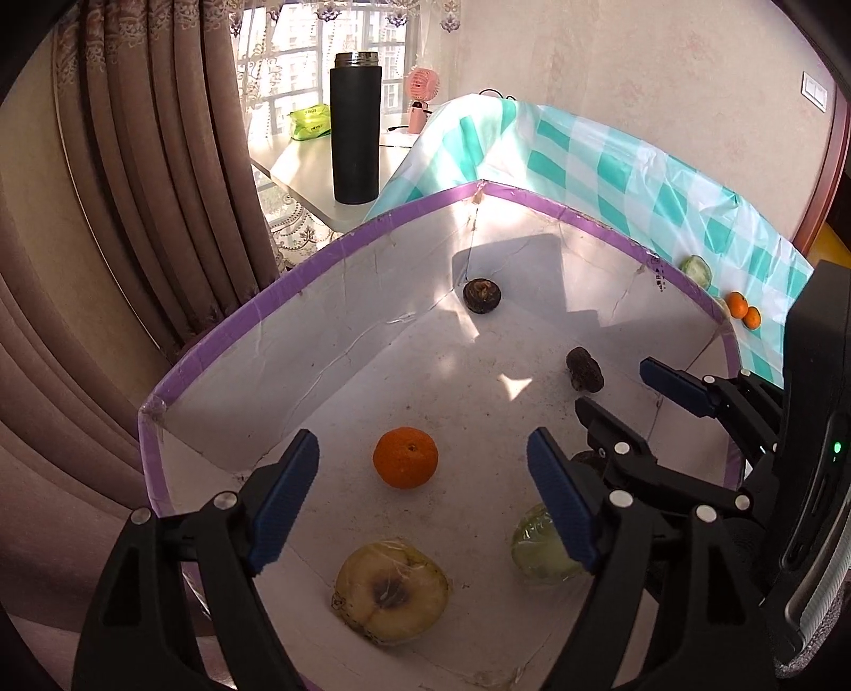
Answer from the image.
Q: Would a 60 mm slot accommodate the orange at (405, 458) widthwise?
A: Yes.
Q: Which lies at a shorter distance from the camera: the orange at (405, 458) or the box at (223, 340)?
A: box
